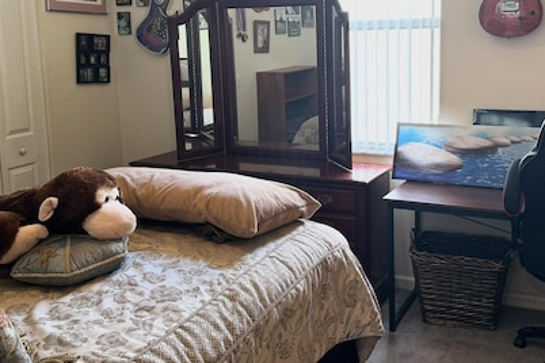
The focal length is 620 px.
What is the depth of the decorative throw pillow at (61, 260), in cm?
173.9
